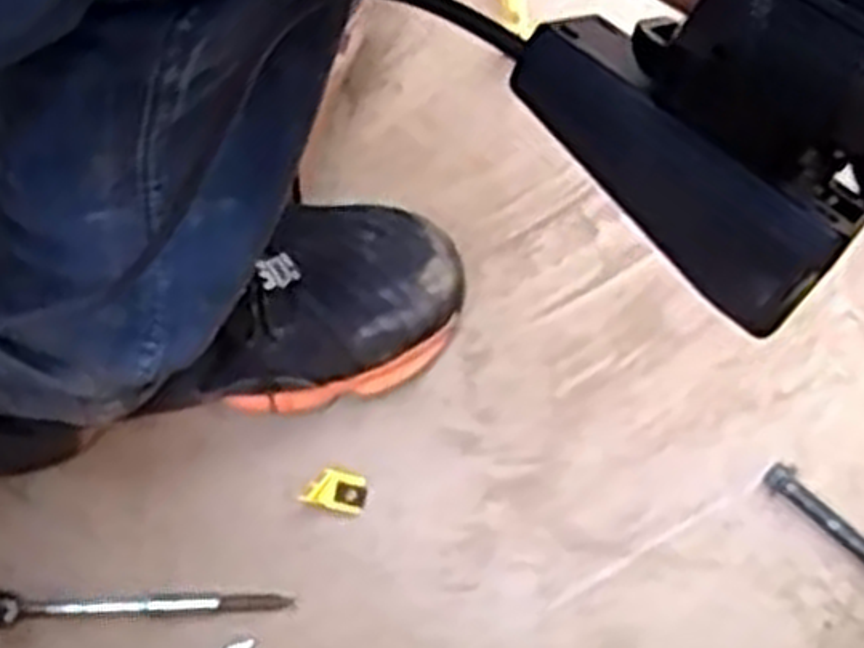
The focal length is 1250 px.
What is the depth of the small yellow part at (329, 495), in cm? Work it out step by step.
Endpoints: (298, 495), (368, 495)
True span: about 3.5 cm
Span in the image = 368 - 298 = 70 px
Distance from the camera = focal length * true span / span in the image = 1250 * 3.5 / 70 = 62.5 cm
